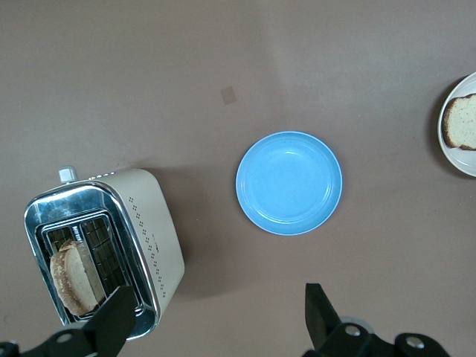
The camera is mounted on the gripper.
Query: Distance from the blue plate at <290, 175> to the slice at <460, 111>?
Result: 32.4 cm
Query: Is the blue plate more than 50 cm in width? Write 1 for yes and 0 for no.
Result: 0
Query: How far into the scene is the toaster, counting from the camera?
Result: 39.9 cm
